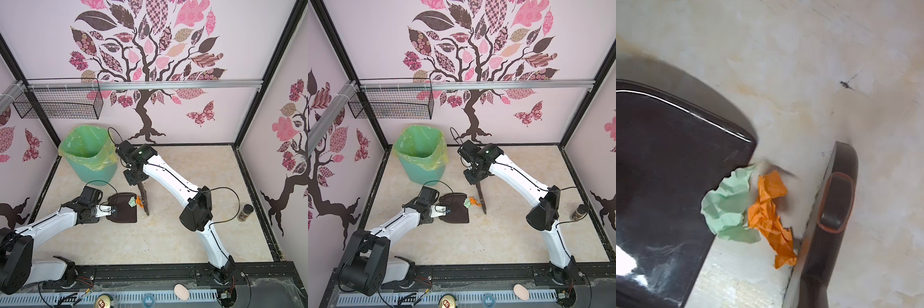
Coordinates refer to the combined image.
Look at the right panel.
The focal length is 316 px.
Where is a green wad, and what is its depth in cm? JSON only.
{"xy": [730, 208], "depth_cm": 26.6}
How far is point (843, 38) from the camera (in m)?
0.267
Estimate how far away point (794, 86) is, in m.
0.268
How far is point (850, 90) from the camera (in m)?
0.272
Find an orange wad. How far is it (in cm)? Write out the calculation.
Location: (768, 212)
Opposite edges: (762, 176), (776, 268)
Size in the image = √((776 − 762)² + (268 − 176)²) = 93 px
True size ≈ 7.9 cm
Distance = focal length × true size ÷ size in the image = 316 × 7.9 ÷ 93 = 26.8 cm
